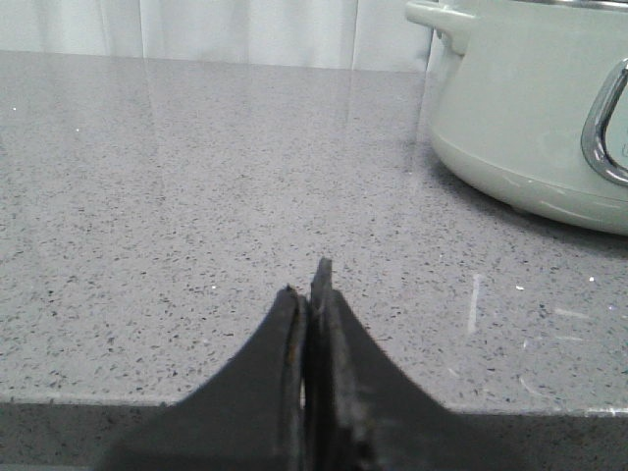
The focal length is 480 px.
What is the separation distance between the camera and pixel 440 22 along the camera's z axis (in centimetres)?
31.5

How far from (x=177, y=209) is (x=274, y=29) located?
495 millimetres

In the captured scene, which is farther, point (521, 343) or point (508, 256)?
point (508, 256)

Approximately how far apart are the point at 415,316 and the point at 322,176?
0.170 meters

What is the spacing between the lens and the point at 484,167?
1.032 feet

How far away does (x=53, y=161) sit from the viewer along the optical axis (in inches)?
14.84

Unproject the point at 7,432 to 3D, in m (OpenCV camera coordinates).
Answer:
(-0.114, 0.081, 0.178)

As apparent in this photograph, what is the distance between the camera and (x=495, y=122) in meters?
0.302

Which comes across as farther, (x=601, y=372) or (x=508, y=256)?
(x=508, y=256)

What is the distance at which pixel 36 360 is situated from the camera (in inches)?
7.70

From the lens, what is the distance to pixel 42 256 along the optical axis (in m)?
0.260

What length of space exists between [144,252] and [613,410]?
231 mm

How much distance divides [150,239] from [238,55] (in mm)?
533

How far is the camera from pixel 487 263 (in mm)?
273

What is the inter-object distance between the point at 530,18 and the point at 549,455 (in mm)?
223

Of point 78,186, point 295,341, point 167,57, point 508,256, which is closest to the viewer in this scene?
point 295,341

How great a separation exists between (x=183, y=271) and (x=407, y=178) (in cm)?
19.9

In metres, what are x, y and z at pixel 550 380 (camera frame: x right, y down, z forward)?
(0.096, 0.068, 0.197)

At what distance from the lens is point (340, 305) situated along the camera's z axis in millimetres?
110

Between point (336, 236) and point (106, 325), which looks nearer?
point (106, 325)

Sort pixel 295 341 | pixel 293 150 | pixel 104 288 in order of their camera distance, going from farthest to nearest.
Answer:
pixel 293 150
pixel 104 288
pixel 295 341

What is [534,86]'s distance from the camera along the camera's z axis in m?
0.278

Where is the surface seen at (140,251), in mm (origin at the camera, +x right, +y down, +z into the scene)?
(-97, 21, 269)
